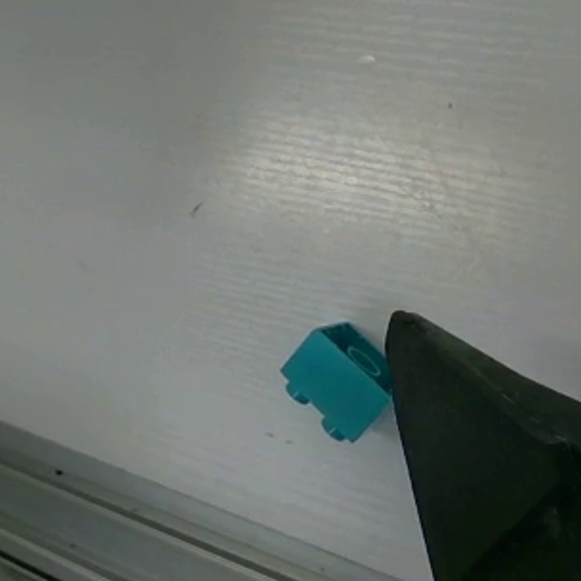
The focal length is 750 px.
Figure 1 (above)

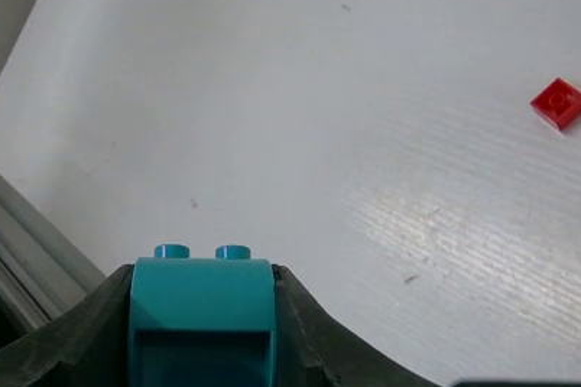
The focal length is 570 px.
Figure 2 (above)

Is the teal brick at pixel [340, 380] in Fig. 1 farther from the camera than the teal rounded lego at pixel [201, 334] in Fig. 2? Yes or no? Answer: Yes.
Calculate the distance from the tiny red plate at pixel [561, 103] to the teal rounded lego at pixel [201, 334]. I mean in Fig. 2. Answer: 211 millimetres.
